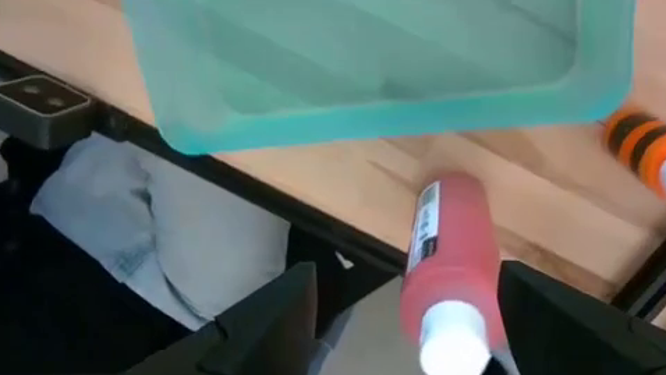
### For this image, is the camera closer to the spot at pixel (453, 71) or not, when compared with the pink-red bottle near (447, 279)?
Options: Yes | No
No

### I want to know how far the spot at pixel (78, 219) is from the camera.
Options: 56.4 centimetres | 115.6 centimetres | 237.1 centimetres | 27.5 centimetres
56.4 centimetres

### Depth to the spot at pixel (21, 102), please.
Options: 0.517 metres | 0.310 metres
0.310 metres

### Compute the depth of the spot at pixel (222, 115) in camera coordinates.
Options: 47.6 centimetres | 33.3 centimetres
33.3 centimetres

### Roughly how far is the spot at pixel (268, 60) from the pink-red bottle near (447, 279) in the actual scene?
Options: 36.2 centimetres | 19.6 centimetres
19.6 centimetres

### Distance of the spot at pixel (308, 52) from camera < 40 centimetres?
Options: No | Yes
Yes

